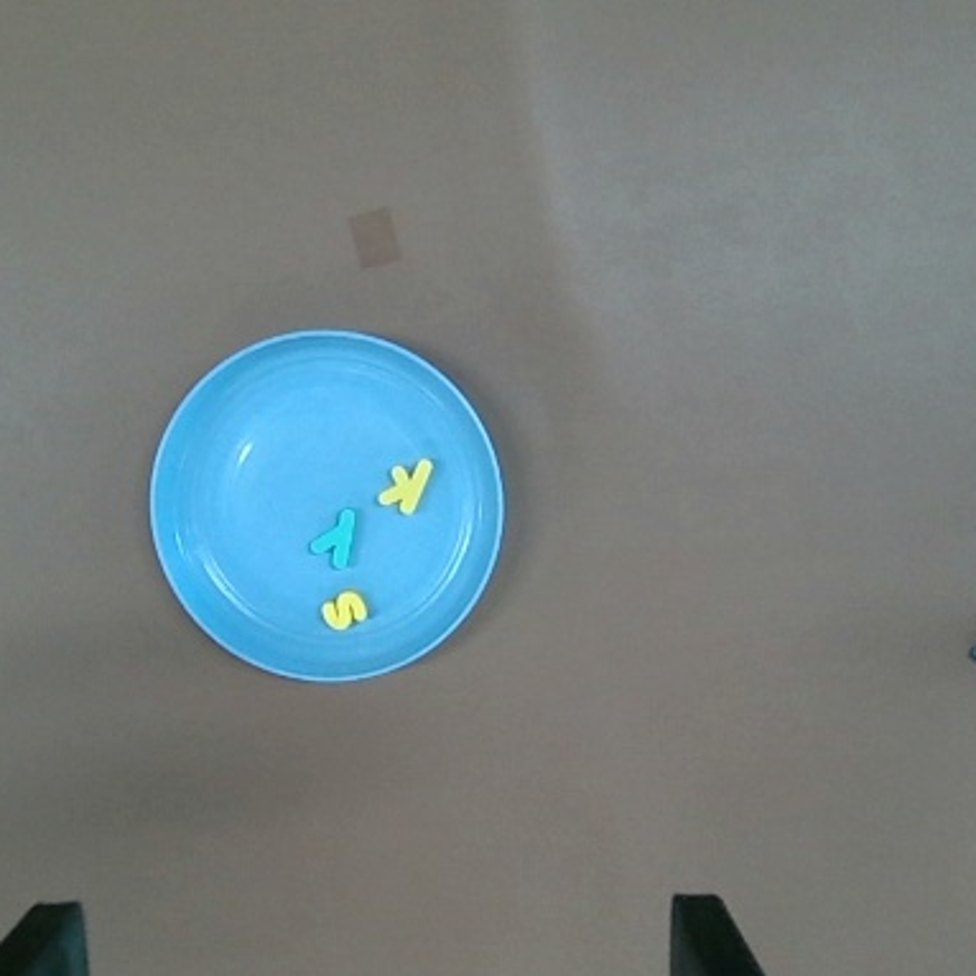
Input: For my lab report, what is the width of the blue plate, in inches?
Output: 7.8
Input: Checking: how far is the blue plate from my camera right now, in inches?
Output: 22.4
